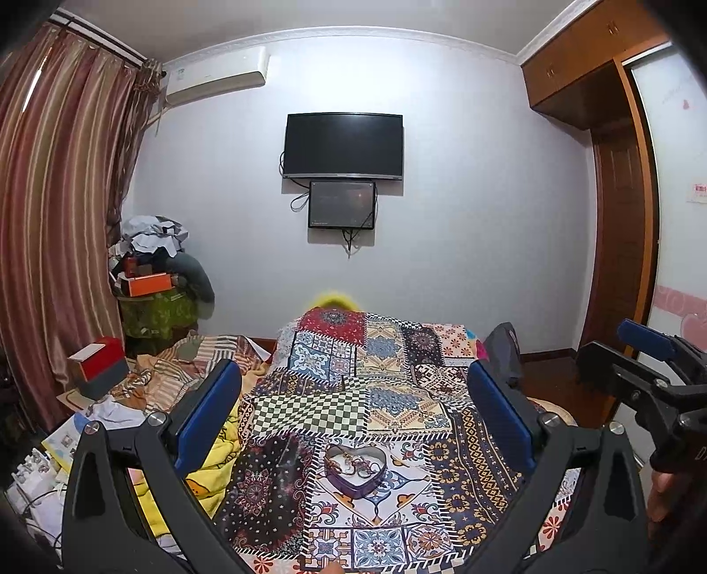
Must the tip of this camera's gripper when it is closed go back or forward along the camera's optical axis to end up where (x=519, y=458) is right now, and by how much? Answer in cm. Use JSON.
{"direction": "back", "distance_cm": 7.1}

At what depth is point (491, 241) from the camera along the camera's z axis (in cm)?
164.7

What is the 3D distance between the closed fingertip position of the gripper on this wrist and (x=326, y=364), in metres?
0.725

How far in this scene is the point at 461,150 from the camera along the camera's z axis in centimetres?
153.1

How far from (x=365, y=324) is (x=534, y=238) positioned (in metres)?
1.480

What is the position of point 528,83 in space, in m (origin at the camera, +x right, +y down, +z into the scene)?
(1.356, -1.569, 1.337)

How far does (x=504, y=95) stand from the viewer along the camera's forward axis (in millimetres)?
1426

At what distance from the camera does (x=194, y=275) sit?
152.2cm

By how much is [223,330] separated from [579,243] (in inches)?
112.80

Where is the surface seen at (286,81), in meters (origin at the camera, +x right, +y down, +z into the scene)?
(-0.471, -1.394, 1.433)

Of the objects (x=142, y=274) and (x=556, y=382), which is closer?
(x=142, y=274)

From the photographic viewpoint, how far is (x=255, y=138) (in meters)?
1.521

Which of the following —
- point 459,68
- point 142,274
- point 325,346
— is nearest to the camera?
point 325,346

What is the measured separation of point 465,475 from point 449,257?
1.477m

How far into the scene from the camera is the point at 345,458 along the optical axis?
379 millimetres

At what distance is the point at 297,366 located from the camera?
74.9cm

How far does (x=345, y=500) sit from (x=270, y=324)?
1572 mm

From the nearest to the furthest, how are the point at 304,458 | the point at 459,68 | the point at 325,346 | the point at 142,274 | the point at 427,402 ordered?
the point at 304,458 < the point at 427,402 < the point at 325,346 < the point at 142,274 < the point at 459,68

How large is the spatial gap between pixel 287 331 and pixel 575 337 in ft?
7.787

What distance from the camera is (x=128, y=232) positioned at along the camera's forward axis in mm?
1269

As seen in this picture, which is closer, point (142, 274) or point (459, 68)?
point (142, 274)

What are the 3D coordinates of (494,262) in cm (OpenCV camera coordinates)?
(95.4, -14.8, 167.6)

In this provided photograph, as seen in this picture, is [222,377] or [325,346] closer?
[222,377]

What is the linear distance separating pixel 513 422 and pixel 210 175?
198.7cm

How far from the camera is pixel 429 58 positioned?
138.0 centimetres

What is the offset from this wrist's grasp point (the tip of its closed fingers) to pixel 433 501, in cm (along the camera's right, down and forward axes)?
(12.0, 29.5, 17.1)

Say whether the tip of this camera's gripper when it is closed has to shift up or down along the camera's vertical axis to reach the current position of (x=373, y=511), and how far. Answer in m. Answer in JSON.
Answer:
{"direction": "down", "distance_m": 0.281}
